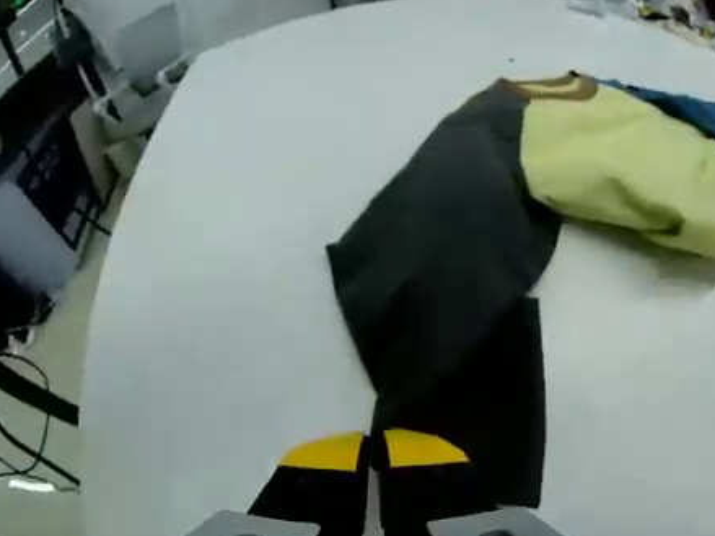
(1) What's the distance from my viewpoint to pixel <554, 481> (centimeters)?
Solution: 11.0 centimeters.
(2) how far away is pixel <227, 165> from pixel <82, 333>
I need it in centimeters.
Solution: 151.0 centimeters.
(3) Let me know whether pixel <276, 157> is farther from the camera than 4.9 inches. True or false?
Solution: True.
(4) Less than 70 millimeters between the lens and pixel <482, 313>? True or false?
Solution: False.
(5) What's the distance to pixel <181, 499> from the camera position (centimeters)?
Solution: 13.0 centimeters.
